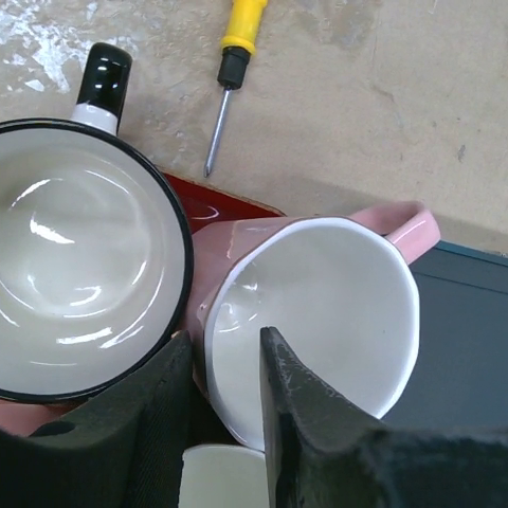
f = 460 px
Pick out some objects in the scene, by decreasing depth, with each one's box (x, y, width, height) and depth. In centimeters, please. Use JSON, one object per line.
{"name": "yellow screwdriver", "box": [204, 0, 64, 177], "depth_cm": 23.0}
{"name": "white cup", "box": [178, 444, 92, 64], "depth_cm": 14.7}

